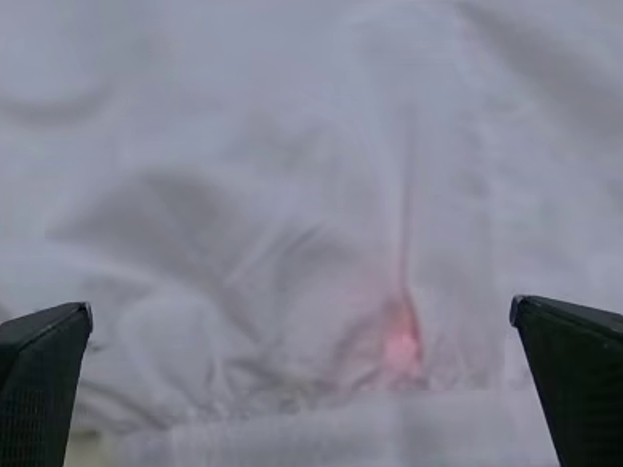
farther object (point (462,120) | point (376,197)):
point (462,120)
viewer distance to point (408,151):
229 millimeters
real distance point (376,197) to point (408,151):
27 millimeters
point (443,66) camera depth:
255 millimeters
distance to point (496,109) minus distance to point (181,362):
81 millimeters
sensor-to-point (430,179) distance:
226 millimeters
